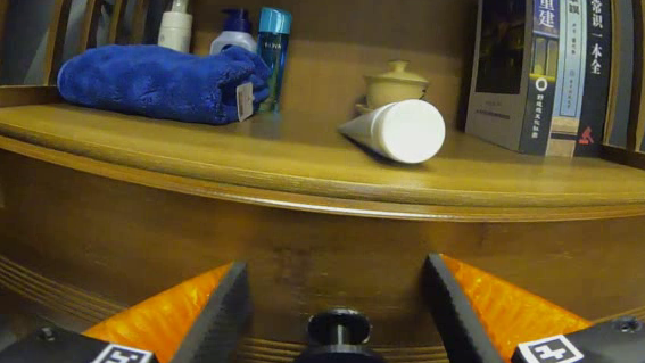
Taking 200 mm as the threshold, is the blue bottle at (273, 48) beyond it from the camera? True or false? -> True.
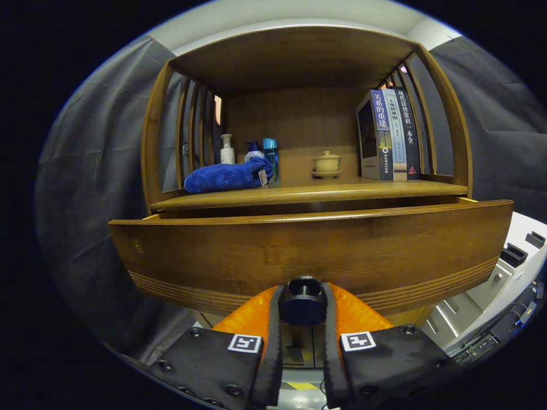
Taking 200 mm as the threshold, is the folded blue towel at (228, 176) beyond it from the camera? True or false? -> True.
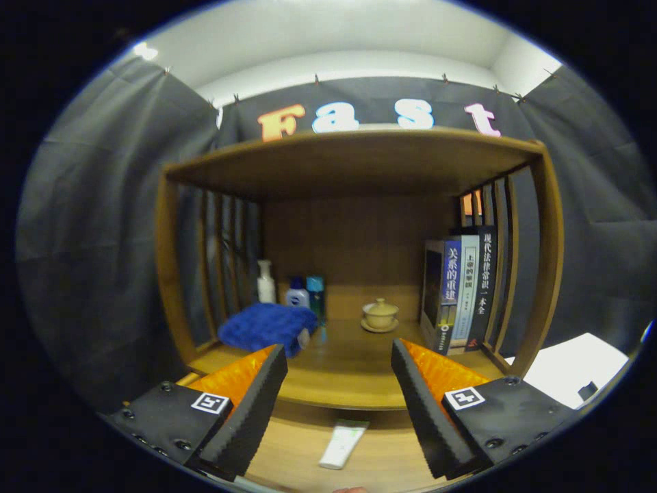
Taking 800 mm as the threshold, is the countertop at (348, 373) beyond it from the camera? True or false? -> False.
